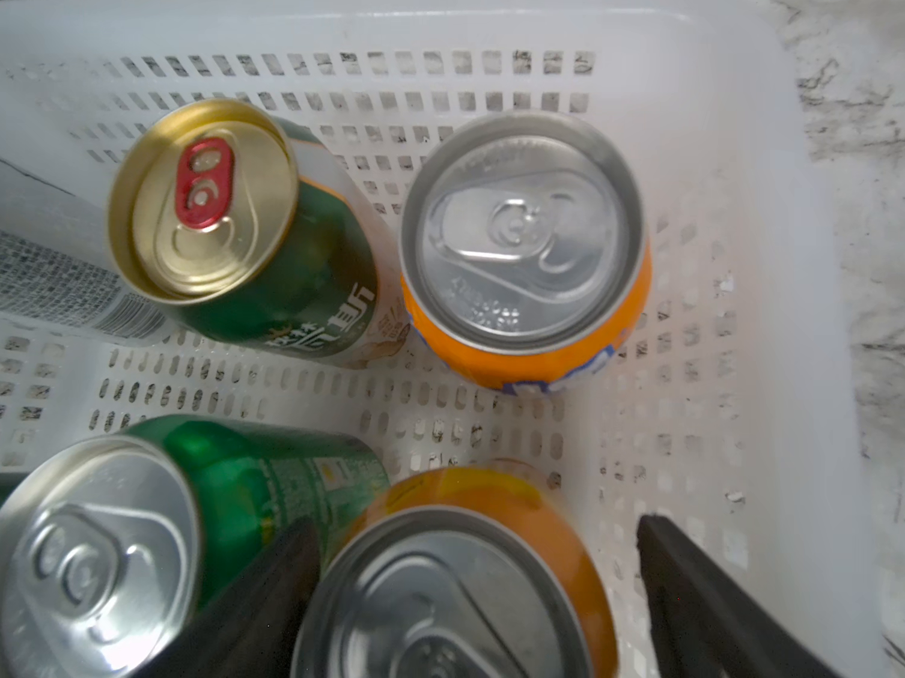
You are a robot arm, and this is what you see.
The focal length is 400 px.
Input: how much to nudge the hand left or right for the basket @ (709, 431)
Output: right by 6.3 cm
Input: how much to nudge the hand left or right for the green can @ (249, 236)
Output: left by 5.4 cm
Input: What distance along the pointing axis separates the jaws from the basket?
Output: 2.1 cm
Input: Distance of the green can @ (249, 236) from the lens?
Output: 9.6 cm
